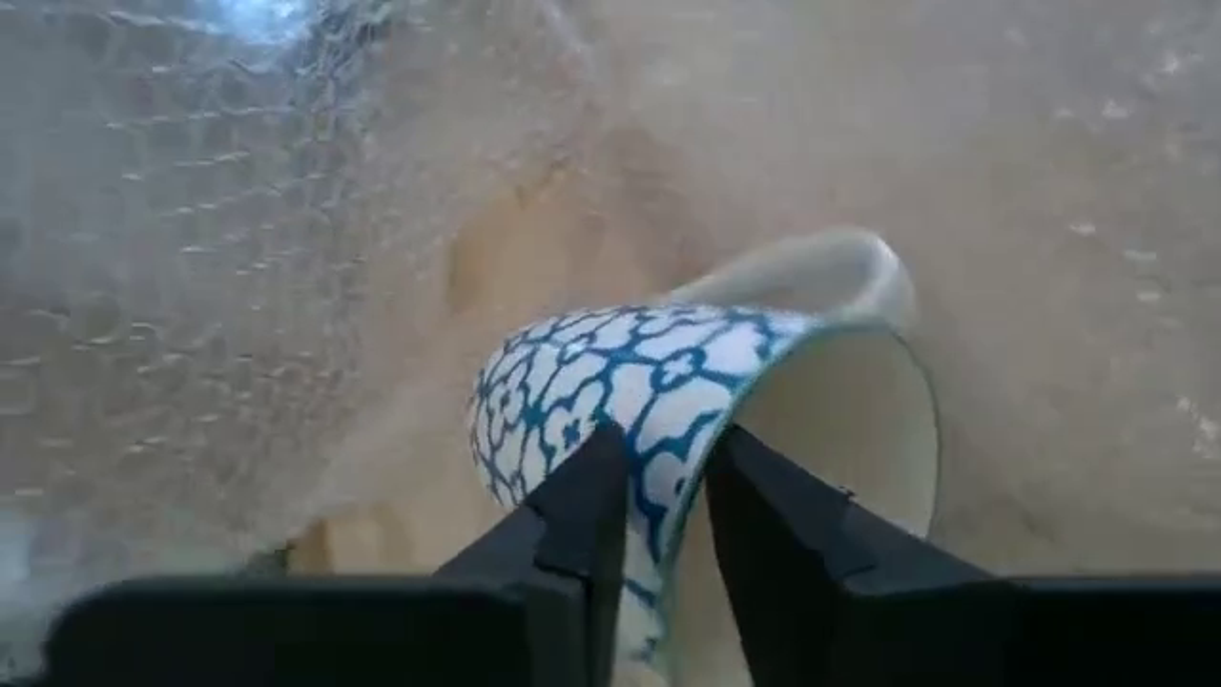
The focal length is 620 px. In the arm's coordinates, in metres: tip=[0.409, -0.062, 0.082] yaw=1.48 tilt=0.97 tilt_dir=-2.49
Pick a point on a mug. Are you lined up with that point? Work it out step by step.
Mug: pixel (666, 413)
Where the gripper would land if lowered vertically: (854, 482)
Error right in the image ≈ 0.012 m, ignoring height (the point only appears left of the landing spot because of the viewpoint)
Error up in the image ≈ 0.004 m
Image right, in the arm's axes = (cos(yaw), sin(yaw)) = (cos(1.48), sin(1.48)) = (0.091, 0.996)
Image up, in the arm's axes = (-sin(yaw), cos(yaw)) = (-0.996, 0.091)
Move = error right · image right + error up · image up = 0.012 · (0.091, 0.996) + 0.004 · (-0.996, 0.091) = (-0.003, 0.012) m
Goal = tip + move = (0.409, -0.062) + (-0.003, 0.012) = (0.406, -0.050) m
Distance to move = √((-0.003)² + 0.012²) = 0.012 m
Lined up (within 0.02 m)? 0.012 < 0.02, so yes
